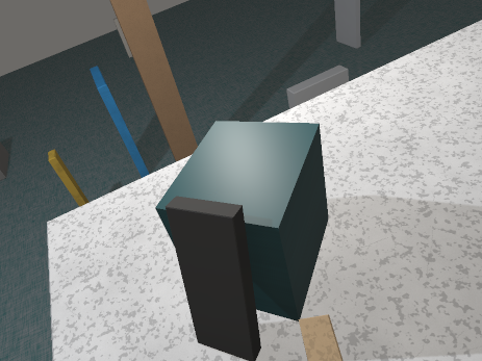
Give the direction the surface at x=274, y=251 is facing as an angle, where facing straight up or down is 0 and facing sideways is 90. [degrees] 90 deg
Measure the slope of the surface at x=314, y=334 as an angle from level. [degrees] 0 deg
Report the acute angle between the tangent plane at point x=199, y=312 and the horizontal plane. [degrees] 76 deg
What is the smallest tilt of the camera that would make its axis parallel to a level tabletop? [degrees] 40 deg
